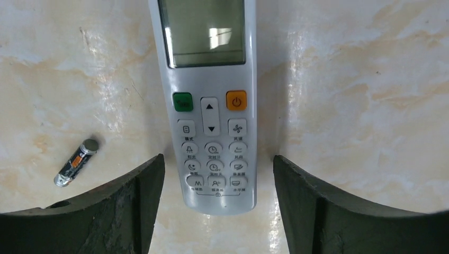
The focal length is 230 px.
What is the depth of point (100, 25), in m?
0.12
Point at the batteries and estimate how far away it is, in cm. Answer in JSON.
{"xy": [77, 162], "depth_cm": 14.6}
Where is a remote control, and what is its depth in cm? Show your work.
Pixel: (212, 100)
Opposite edges: (166, 107), (255, 106)
Apparent span = √((255 - 166)² + (107 - 106)²) = 89 px
Actual span ≈ 4.4 cm
Depth = focal length × actual span / apparent span = 230 × 4.4 / 89 = 11.4 cm
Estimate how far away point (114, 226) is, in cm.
8.0
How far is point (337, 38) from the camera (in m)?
0.12
